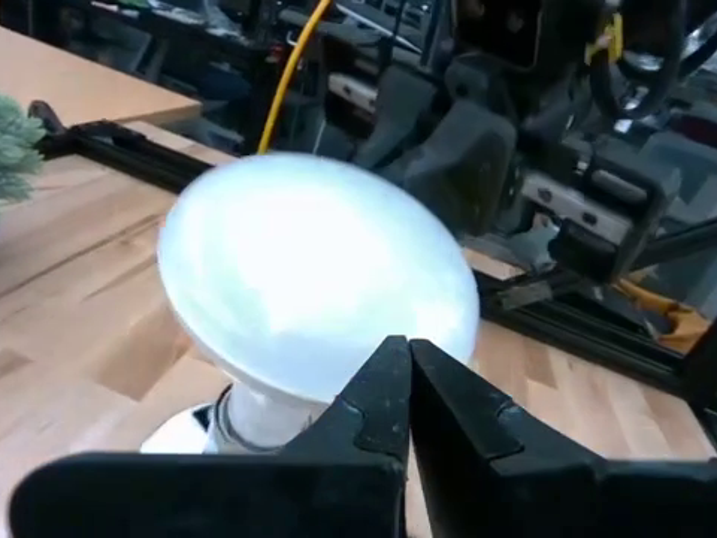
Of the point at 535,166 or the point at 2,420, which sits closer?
the point at 535,166

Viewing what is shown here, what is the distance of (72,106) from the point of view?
2.262 feet

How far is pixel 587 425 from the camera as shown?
41.1cm

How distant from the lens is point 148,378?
0.982ft

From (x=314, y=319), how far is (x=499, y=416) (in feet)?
0.229

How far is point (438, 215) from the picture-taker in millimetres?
208

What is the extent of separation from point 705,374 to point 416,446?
20.93 inches

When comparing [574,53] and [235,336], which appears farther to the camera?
[574,53]

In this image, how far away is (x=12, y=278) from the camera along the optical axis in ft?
1.103

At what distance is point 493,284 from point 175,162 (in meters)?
0.394

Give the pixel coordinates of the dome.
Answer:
(317, 392)

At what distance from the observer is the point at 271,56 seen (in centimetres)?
196.9

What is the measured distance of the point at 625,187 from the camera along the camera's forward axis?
0.180 metres

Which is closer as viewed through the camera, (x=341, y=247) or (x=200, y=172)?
(x=341, y=247)

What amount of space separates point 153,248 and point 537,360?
377 millimetres

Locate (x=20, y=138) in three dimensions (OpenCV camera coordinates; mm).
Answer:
(-218, -84, 305)

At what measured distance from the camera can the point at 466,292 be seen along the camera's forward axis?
15.1 centimetres

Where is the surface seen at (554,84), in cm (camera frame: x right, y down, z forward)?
(8.1, -7.6, 20.0)
